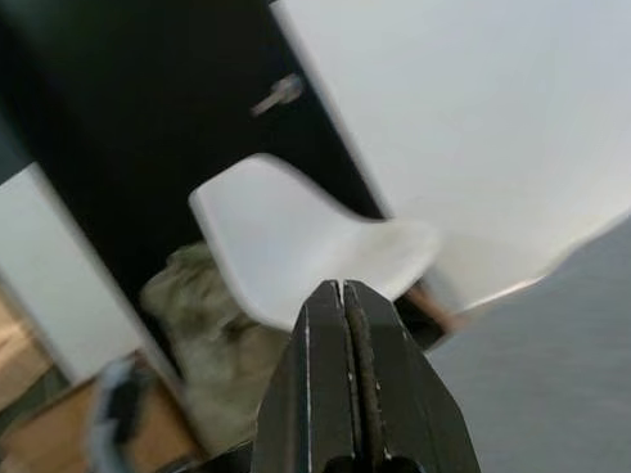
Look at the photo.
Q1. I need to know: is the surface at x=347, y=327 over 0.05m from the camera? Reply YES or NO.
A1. YES

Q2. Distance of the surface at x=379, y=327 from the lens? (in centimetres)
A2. 8.6

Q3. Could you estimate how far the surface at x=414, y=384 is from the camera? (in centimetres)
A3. 7.7

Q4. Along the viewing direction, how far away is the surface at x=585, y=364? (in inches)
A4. 10.4

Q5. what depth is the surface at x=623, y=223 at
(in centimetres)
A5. 37.9

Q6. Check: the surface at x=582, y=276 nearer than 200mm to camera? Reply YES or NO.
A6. NO

